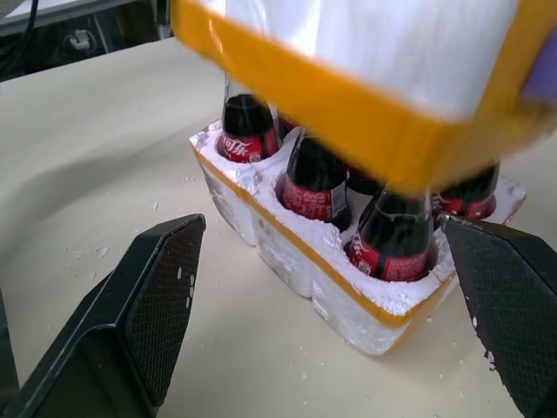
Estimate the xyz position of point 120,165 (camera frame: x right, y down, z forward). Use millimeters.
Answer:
(-210, -60, 465)

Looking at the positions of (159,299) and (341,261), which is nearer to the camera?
(159,299)

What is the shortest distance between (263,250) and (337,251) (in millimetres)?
102

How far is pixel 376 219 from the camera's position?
212 millimetres

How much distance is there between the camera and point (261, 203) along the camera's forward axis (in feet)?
0.90

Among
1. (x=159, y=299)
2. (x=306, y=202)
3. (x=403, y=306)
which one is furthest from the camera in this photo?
(x=306, y=202)

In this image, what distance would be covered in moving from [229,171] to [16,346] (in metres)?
0.25

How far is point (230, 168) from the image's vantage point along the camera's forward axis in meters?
0.30

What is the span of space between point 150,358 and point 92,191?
0.42 metres

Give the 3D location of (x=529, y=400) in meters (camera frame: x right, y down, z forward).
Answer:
(0.050, 0.037, 0.066)

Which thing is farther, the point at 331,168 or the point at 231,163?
the point at 231,163

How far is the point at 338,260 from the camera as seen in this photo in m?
0.23

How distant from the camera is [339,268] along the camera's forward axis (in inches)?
8.96

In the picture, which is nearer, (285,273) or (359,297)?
(359,297)

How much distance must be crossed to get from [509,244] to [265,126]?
0.834 feet

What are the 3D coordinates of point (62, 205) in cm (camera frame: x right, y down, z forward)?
(-26.2, -0.5, 41.8)

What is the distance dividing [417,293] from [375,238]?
0.139ft

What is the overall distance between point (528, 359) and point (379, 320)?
0.15 m

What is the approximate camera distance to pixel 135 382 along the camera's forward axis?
63 mm

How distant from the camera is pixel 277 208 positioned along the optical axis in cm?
27.1

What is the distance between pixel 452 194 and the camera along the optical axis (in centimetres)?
25.5

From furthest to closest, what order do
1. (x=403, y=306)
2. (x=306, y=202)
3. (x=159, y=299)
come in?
1. (x=306, y=202)
2. (x=403, y=306)
3. (x=159, y=299)

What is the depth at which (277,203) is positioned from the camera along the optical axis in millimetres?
276
